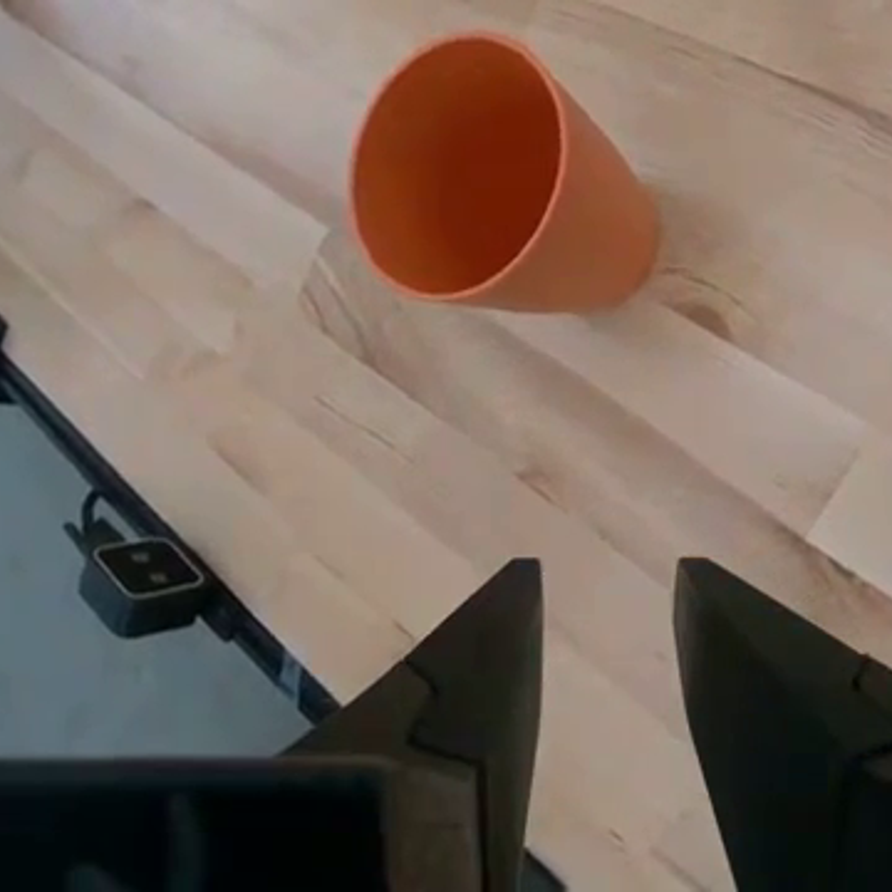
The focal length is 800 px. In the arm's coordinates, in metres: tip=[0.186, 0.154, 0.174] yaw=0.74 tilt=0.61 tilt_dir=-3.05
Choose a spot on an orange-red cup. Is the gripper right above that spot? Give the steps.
Orange-red cup: at (496, 182)
Going straight down, the gripper lands at: (841, 501)
Gap right in the picture ≈ -0.119 m
Gap up in the picture ≈ 0.119 m
Picture right, in the arm's axes = (cos(yaw), sin(yaw)) = (cos(0.74), sin(0.74)) = (0.738, 0.674)
Picture up, in the arm's axes = (-sin(yaw), cos(yaw)) = (-0.674, 0.738)
Move = gap right × picture right + gap up × picture up = -0.119 × (0.738, 0.674) + 0.119 × (-0.674, 0.738) = (-0.168, 0.008) m
Target = tip + move = (0.186, 0.154) + (-0.168, 0.008) = (0.018, 0.162) m
Distance to move = √((-0.168)² + 0.008²) = 0.168 m
Lined up (within 0.02 m)? 0.168 ≥ 0.02, so no
